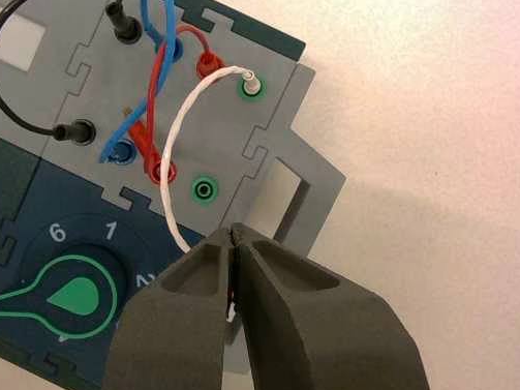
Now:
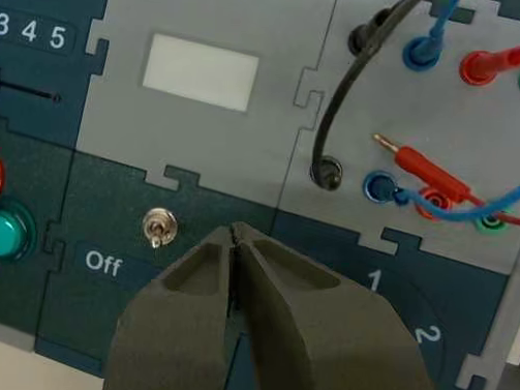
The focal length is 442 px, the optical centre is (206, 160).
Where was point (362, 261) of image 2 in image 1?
[103, 212]
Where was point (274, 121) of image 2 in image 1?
[49, 83]
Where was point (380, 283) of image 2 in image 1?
[116, 233]
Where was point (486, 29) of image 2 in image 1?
[220, 39]
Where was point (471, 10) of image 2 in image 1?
[212, 22]
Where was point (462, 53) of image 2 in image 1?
[199, 54]
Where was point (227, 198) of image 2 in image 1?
[1, 142]
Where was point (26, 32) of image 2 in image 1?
out of view
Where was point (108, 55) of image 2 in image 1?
out of view
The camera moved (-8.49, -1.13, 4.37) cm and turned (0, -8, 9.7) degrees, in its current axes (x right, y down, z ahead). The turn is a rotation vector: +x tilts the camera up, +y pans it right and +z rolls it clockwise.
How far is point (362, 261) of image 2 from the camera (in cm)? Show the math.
Same point in image 1: (103, 212)
Lens distortion: small
Without the rotation = (103, 212) rotated by (0, 8, -9.7) degrees = (176, 222)
Shift in x = 176 - 362 = -186 px
Pixels from centre = 176 - 206 = -30 px
Depth = (focal length * move right - pixels from centre * move ahead) / shift = (442 * (-8.49) - (-30) * 4.37) / (-186) = (-3752.58 - (-131.1)) / (-186) = -3621.48 / (-186) = 19.5 cm
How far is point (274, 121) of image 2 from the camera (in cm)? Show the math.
Same point in image 1: (49, 83)
Lens distortion: small
Without the rotation = (49, 83) rotated by (0, 8, -9.7) degrees = (105, 107)
Shift in x = 105 - 274 = -169 px
Pixels from centre = 105 - 206 = -101 px
Depth = (focal length * move right - pixels from centre * move ahead) / shift = (442 * (-8.49) - (-101) * 4.37) / (-169) = (-3752.58 - (-441.37)) / (-169) = -3311.21 / (-169) = 19.6 cm
